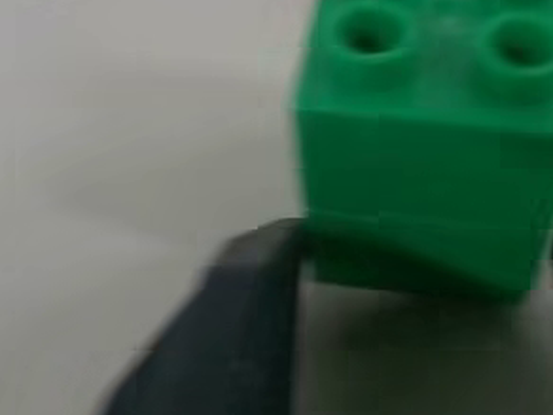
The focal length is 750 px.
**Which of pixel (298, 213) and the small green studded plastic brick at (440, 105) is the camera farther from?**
Pixel (298, 213)

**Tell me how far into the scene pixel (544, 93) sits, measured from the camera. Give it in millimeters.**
76 mm

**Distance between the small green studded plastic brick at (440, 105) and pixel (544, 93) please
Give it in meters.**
0.011 m

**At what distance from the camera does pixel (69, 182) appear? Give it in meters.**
0.121 m

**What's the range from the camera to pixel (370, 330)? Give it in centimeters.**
9.6 cm

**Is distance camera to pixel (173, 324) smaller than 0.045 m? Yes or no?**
No

